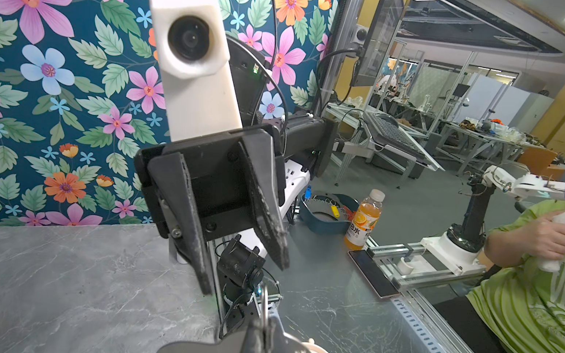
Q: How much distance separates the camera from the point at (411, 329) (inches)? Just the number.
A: 24.0
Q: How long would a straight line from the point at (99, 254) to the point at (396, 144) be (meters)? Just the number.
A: 0.749
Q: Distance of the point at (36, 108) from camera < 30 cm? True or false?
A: False.
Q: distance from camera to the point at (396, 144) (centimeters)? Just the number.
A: 61.9
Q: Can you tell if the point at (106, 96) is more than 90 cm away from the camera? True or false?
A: False.
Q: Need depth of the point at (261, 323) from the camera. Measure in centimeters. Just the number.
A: 8.4
